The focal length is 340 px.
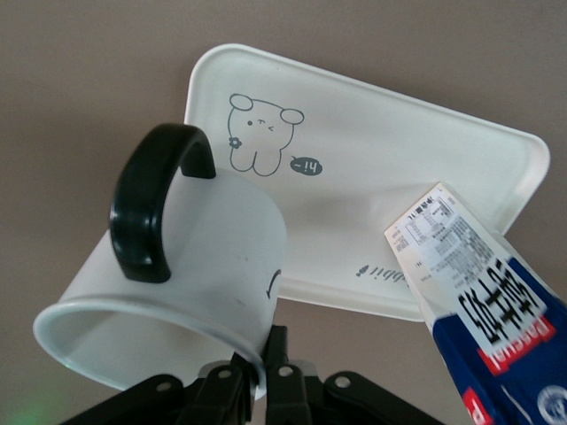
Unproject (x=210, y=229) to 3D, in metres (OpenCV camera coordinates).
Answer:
(-0.030, 0.005, 0.135)

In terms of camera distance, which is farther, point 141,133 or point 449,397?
point 449,397

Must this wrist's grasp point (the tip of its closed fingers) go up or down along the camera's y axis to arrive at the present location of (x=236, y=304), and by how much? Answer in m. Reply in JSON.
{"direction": "up", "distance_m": 0.030}

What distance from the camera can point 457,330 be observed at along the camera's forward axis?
0.744 ft

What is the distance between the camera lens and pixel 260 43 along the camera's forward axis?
0.248 metres

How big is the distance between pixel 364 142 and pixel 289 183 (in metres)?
0.073

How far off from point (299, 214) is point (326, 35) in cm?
14.9

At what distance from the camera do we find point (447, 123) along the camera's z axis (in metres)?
0.279

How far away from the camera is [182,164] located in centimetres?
14.0

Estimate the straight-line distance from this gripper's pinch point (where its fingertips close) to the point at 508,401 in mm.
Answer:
140

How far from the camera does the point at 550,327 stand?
186 millimetres

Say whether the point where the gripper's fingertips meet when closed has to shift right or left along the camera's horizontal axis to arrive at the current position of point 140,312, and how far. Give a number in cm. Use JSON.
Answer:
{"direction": "left", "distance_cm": 3.6}

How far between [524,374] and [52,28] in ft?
1.218

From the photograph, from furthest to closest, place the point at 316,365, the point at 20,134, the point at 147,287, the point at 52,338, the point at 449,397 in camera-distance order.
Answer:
the point at 449,397
the point at 316,365
the point at 20,134
the point at 52,338
the point at 147,287

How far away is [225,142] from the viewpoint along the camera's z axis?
0.281 metres

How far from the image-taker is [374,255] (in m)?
0.346

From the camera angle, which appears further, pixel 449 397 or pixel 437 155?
pixel 449 397

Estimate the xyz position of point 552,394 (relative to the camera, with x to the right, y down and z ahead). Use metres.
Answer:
(0.136, 0.091, 0.174)

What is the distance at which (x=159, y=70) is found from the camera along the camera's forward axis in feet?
0.835

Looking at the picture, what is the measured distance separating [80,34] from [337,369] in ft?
1.420

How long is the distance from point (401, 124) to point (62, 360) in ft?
0.884

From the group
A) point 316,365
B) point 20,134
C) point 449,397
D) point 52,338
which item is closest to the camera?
point 52,338

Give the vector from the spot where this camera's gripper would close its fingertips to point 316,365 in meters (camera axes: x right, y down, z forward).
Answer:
(0.048, 0.124, 0.263)

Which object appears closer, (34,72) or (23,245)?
(34,72)

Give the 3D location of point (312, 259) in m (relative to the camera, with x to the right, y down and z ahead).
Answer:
(0.026, 0.044, 0.345)

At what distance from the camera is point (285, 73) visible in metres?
0.256

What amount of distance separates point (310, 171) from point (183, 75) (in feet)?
0.412
